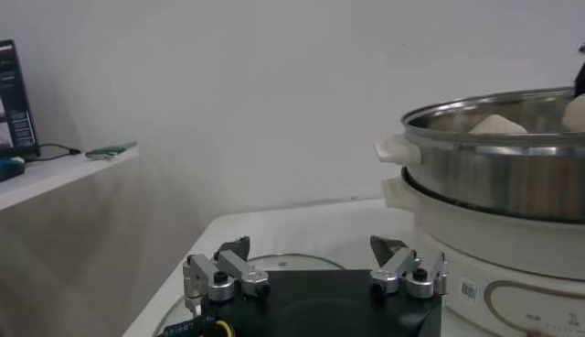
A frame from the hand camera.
Estimate depth: the handle at pixel (397, 151).
33.5 cm
In the real world, how wide is the handle at pixel (397, 151)?
4.3 cm
